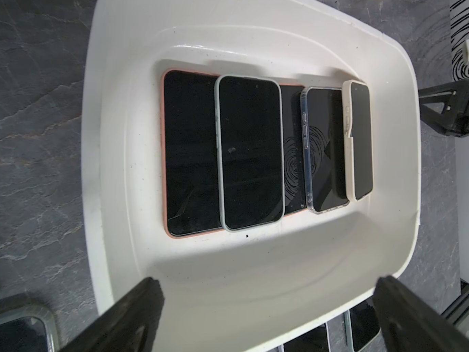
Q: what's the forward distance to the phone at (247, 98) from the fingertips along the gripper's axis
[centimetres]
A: Something like 17 centimetres.
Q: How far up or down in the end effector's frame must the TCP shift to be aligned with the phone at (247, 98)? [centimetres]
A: It's 3 centimetres up in the gripper's frame.
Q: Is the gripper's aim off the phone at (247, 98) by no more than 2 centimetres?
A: No
